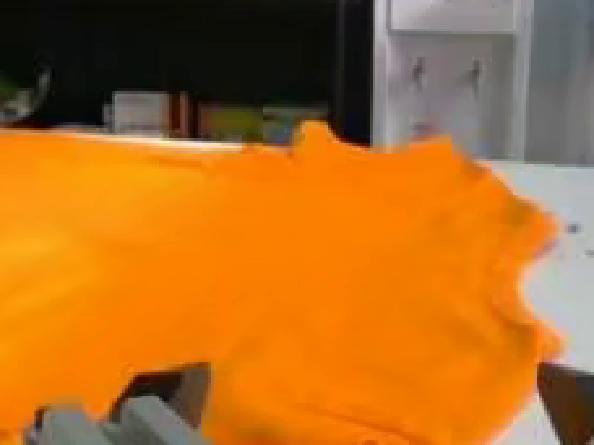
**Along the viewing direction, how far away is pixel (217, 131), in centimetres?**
About 203 centimetres.

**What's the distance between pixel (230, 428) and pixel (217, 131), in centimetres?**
About 169 centimetres.

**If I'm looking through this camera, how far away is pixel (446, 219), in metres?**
About 0.59 metres.

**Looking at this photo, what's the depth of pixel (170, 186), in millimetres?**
About 668 millimetres.

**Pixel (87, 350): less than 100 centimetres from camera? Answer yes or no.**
Yes.

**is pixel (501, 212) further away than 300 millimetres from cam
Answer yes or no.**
Yes.

